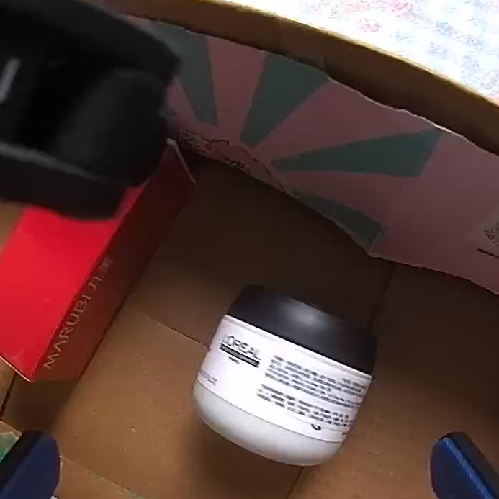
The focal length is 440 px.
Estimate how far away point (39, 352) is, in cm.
14.4
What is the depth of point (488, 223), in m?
0.114
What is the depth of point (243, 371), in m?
0.130
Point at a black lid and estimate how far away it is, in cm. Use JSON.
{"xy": [305, 322], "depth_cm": 12.6}
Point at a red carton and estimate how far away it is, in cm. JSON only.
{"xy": [67, 279], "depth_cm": 14.7}
